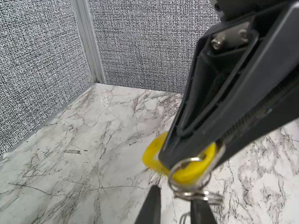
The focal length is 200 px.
Is the yellow-tagged key at (x=186, y=173) left or right of the gripper, and by how much?
Answer: right: 0.5 centimetres
In the wrist cam view, is the yellow-tagged key at (x=186, y=173) up or down from where the gripper points, and by how much?
[A] down: 2.5 centimetres
[B] up: 2.5 centimetres
Answer: B
